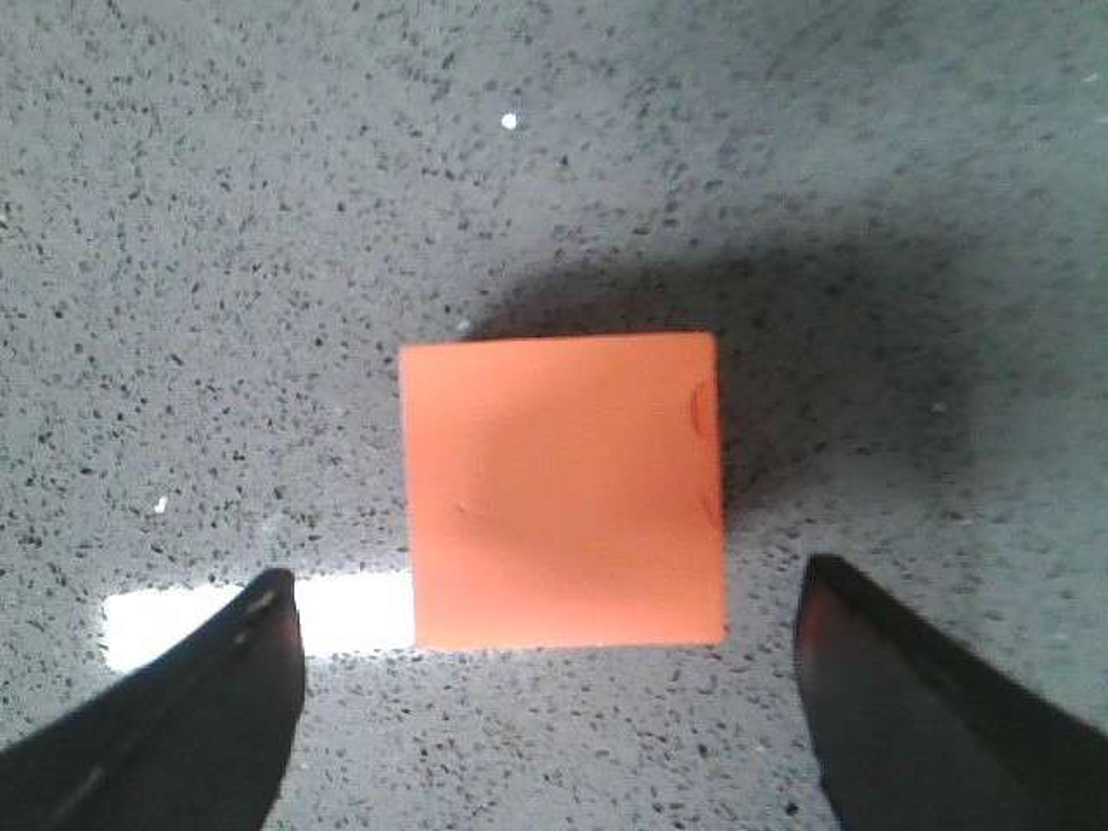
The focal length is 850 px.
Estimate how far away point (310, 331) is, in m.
0.225
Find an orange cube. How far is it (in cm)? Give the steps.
Position in the image: (563, 454)
Edges: (409, 498), (718, 486)
Size in the image = √((718 - 409)² + (498 - 486)²) = 309 px
True size ≈ 5.9 cm
Distance = focal length · true size / size in the image = 850 · 5.9 / 309 = 16.2 cm
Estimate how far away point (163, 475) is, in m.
0.227
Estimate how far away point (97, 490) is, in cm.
22.8
